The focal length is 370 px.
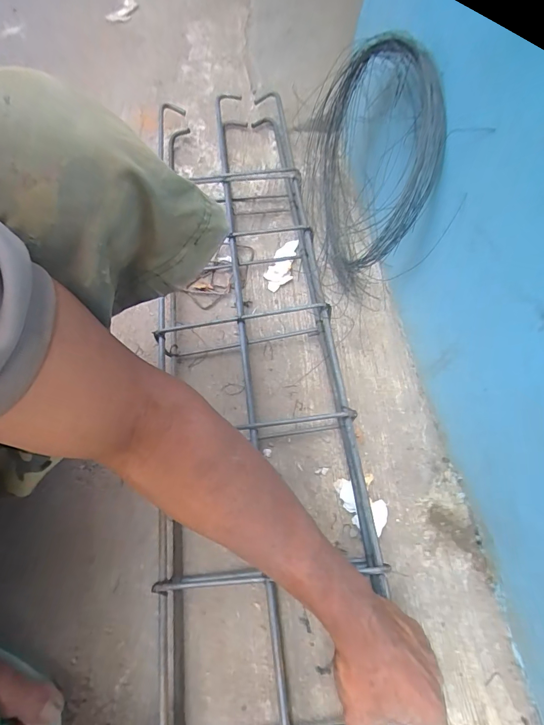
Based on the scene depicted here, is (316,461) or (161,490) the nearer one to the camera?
(161,490)

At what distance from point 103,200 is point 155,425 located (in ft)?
0.432

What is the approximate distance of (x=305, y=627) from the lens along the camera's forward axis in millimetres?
415

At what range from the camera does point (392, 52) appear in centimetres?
47.3

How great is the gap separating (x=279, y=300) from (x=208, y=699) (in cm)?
50.9

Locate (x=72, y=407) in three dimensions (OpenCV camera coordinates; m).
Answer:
(-0.106, 0.024, 0.198)

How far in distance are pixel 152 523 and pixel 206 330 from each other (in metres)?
0.280

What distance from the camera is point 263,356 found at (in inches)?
22.03

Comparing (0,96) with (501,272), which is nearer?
(0,96)

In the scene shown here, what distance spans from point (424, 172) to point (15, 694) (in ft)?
2.314

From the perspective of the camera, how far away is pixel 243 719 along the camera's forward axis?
15.05 inches

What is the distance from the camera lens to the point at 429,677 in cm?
29.8

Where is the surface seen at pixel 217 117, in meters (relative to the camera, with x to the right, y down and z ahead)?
(-0.105, -0.471, 0.715)

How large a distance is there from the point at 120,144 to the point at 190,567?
1.432 feet

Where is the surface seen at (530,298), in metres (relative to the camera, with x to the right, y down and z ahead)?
(0.227, -0.056, 0.328)

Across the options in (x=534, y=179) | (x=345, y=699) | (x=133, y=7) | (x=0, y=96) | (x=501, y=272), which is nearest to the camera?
(x=0, y=96)

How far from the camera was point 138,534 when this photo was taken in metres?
0.459

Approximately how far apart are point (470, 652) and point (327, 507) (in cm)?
20.5

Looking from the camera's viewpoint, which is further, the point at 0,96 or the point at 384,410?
the point at 384,410

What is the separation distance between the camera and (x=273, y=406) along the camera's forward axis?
0.529 meters

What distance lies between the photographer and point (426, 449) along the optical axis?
495 mm

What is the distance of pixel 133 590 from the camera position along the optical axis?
0.431 m

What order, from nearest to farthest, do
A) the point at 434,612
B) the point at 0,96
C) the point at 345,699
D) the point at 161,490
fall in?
1. the point at 0,96
2. the point at 161,490
3. the point at 345,699
4. the point at 434,612
